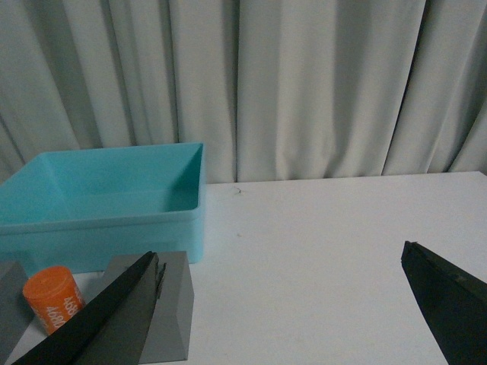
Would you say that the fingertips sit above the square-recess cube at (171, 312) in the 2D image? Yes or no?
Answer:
Yes.
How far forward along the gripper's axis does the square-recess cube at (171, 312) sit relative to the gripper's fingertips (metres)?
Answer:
Roughly 0.113 metres ahead of the tips.
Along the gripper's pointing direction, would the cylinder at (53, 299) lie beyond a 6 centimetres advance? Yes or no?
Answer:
yes
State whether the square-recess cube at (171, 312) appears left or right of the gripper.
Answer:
Left, no doubt.
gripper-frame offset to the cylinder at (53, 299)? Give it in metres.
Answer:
The TCP reaches the cylinder at (53, 299) after a tool-frame translation of 0.207 metres left, 0.189 metres down and 0.135 metres forward.
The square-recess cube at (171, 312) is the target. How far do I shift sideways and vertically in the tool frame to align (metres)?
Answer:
The gripper should go 0.078 metres left and 0.180 metres down.
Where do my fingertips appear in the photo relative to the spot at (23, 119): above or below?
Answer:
The fingertips appear below the spot at (23, 119) in the photo.
